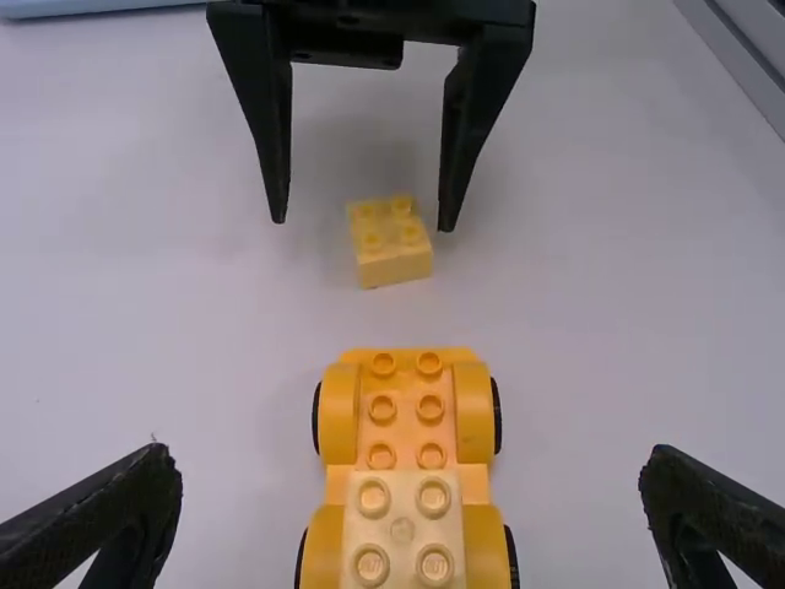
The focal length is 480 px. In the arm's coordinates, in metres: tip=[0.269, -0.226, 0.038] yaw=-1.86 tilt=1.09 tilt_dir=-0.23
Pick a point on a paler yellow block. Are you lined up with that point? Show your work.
Paler yellow block: pixel (402, 529)
Spot straight below the gripper: (421, 514)
Gap right in the picture ≈ -0.005 m
Gap up in the picture ≈ -0.004 m
Picture right, in the arm's axes = (cos(yaw), sin(yaw)) = (cos(-1.86), sin(-1.86)) = (-0.285, -0.958)
Picture up, in the arm's axes = (-sin(yaw), cos(yaw)) = (0.958, -0.285)
Move = gap right × picture right + gap up × picture up = -0.005 × (-0.285, -0.958) + (-0.004) × (0.958, -0.285) = (-0.002, 0.006) m
Goal = tip + move = (0.269, -0.226) + (-0.002, 0.006) = (0.267, -0.220) m
Distance to move = √((-0.002)² + 0.006²) = 0.006 m
Lined up (within 0.02 m)? 0.006 < 0.02, so yes
